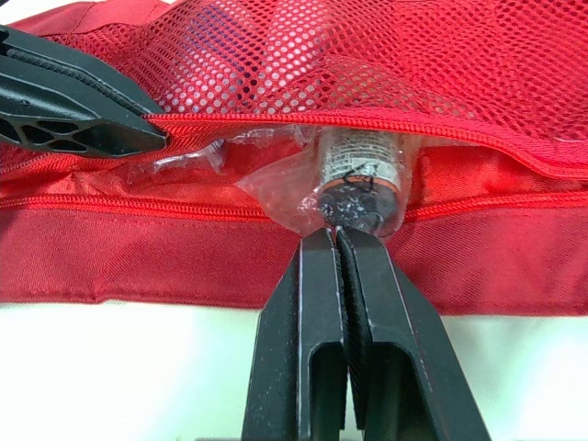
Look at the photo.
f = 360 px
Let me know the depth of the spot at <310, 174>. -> ~11.0 centimeters
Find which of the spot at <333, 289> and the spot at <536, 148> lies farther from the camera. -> the spot at <536, 148>
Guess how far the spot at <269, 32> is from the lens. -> ~14.1 centimeters
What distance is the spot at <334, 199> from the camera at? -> ~10.2 centimeters
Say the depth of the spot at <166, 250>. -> ~12.9 centimeters
